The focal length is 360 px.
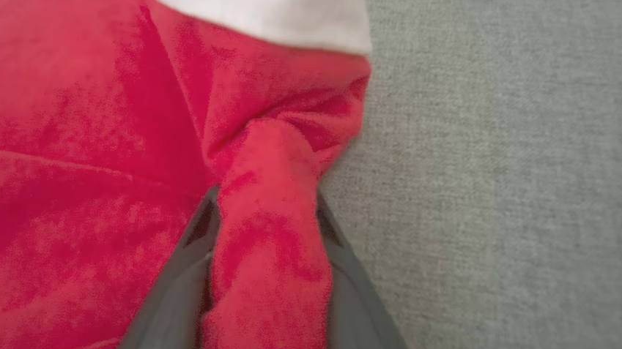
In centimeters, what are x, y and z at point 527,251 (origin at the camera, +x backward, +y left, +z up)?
(-9.6, -5.5, -2.0)

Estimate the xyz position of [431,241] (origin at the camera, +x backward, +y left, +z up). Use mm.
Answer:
(-100, -32, -18)

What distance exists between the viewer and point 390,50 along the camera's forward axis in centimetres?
13.7

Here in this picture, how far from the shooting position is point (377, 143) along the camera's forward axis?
0.384 ft

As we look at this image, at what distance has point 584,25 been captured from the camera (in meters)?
0.13

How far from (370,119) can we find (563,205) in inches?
2.31

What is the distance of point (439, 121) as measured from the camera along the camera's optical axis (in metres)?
0.12

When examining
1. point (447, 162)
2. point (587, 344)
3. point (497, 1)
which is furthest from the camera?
point (497, 1)

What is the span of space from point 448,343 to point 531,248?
33 mm

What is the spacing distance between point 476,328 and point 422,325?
12 millimetres

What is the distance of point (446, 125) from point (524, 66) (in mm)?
36

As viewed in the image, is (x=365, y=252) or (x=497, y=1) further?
(x=497, y=1)

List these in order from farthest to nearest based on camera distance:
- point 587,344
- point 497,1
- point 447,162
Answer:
point 497,1 > point 447,162 > point 587,344

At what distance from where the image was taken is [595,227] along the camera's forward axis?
0.317 ft

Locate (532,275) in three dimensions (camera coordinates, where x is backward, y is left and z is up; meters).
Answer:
(-0.093, -0.055, -0.025)

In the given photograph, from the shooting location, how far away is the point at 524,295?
0.09 meters

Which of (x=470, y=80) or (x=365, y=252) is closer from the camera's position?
(x=365, y=252)

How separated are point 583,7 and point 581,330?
0.380 feet

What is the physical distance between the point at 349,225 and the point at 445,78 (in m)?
0.06

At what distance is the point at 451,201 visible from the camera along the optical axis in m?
0.10

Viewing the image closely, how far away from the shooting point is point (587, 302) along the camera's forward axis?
0.291ft

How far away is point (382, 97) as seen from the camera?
126 mm

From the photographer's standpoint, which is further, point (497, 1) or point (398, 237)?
point (497, 1)
